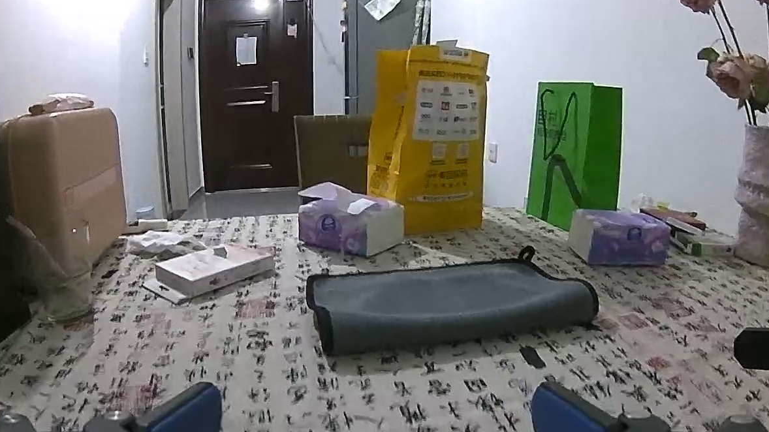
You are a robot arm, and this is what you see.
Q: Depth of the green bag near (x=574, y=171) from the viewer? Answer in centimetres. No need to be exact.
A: Depth: 80 centimetres.
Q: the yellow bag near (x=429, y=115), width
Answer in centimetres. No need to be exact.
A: Looks like 19 centimetres.
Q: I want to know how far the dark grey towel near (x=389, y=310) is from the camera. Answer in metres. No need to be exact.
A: About 0.48 metres from the camera.
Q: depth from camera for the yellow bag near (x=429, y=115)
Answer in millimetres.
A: Roughly 717 millimetres from the viewpoint.
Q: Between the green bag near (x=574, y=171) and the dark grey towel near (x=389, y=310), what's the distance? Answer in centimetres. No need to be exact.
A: Estimated: 51 centimetres.
